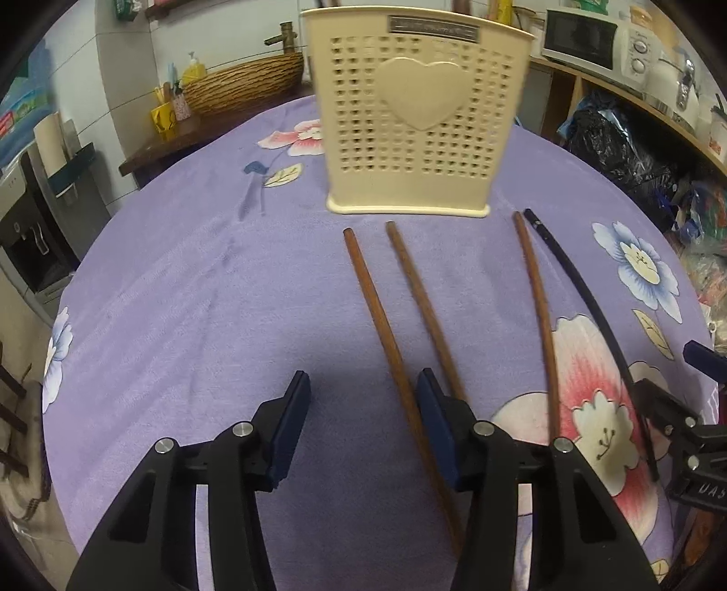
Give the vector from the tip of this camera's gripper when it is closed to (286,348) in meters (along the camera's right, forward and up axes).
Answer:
(-0.039, 0.007, 0.013)

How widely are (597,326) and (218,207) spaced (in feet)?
1.047

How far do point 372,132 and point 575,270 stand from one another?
0.586 feet

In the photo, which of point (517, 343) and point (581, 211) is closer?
point (517, 343)

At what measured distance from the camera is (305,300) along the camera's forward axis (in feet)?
0.509

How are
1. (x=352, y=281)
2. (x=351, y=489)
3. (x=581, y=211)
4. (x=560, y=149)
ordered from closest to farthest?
(x=351, y=489)
(x=352, y=281)
(x=581, y=211)
(x=560, y=149)

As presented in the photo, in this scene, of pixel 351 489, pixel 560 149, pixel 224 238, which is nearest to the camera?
pixel 351 489

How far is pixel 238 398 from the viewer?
0.121 metres

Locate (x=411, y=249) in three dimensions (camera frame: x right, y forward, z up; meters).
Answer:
(0.031, 0.180, 0.036)

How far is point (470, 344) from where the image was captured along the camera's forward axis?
0.137 metres

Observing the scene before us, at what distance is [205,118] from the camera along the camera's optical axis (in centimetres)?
57.5

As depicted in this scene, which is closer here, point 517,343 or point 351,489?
point 351,489

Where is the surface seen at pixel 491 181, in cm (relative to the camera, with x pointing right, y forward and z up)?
(9.6, 18.0, 9.3)

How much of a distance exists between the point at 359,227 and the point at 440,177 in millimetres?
70

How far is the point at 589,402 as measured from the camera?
11.0 centimetres

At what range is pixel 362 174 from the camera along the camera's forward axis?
182 millimetres

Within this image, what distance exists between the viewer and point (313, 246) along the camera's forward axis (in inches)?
7.17

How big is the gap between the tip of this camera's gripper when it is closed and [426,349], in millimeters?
34

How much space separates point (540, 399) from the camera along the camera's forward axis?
116mm

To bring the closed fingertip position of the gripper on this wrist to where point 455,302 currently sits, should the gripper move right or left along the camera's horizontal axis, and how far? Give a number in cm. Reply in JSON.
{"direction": "right", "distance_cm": 5.2}

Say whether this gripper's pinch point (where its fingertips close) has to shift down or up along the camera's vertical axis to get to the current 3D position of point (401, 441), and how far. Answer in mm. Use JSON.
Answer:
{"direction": "down", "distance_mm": 24}

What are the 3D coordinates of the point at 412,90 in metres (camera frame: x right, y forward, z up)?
(0.029, 0.127, 0.127)

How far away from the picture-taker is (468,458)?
65 millimetres

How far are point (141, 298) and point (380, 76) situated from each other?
0.220 metres

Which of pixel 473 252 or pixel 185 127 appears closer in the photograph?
pixel 473 252

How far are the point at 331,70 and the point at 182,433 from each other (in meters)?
0.213

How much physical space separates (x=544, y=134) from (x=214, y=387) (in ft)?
4.130
